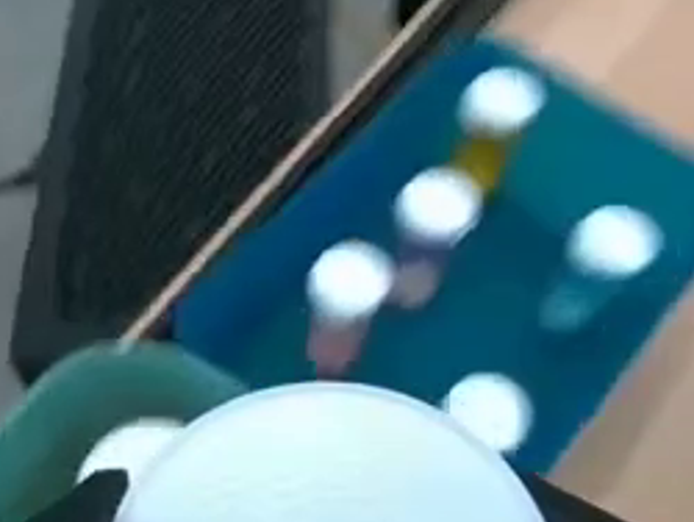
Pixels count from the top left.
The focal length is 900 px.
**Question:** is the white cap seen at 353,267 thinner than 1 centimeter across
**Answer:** No

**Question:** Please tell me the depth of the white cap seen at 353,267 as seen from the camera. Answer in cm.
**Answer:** 30.8

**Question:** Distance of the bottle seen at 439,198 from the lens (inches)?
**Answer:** 12.6

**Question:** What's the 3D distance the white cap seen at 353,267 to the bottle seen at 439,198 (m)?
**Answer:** 0.044

